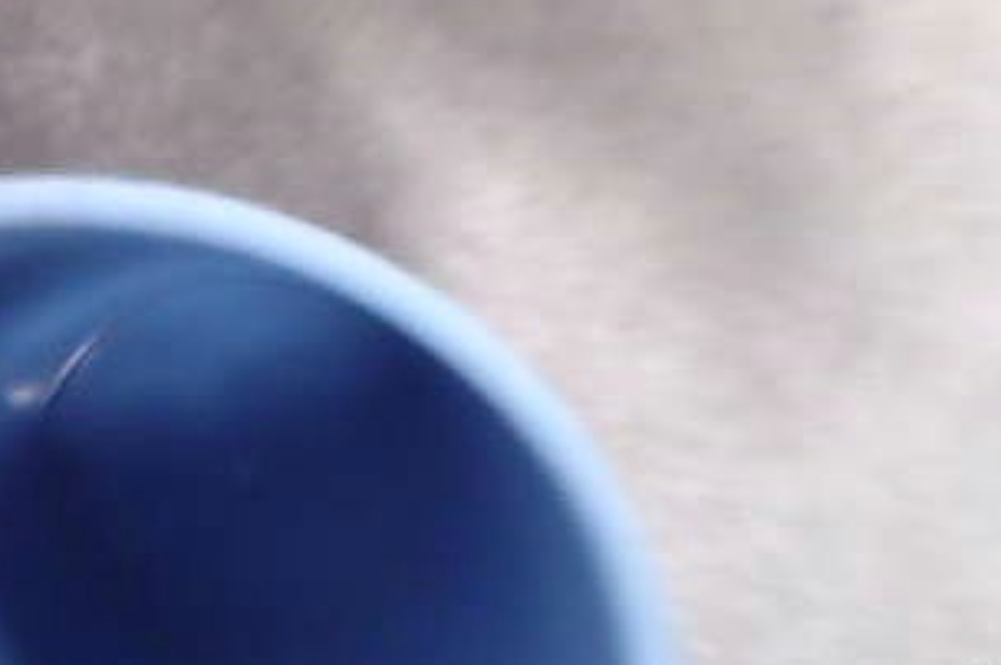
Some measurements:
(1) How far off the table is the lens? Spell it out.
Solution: eight inches
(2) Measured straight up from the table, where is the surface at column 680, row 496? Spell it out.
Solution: zero inches
